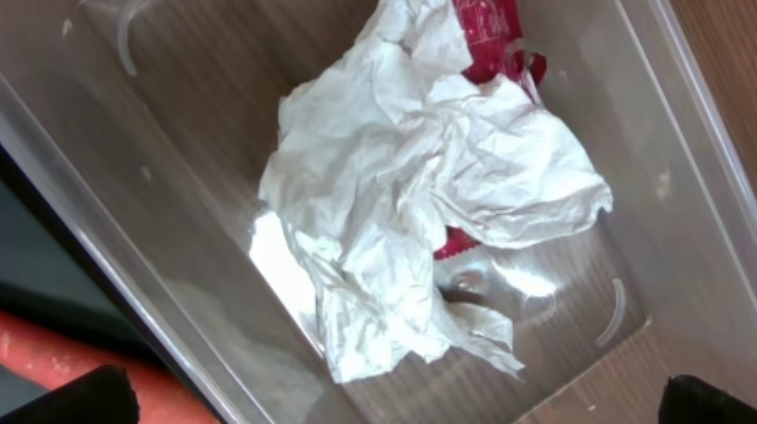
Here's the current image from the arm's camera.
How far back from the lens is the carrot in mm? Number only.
228
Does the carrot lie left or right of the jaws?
left
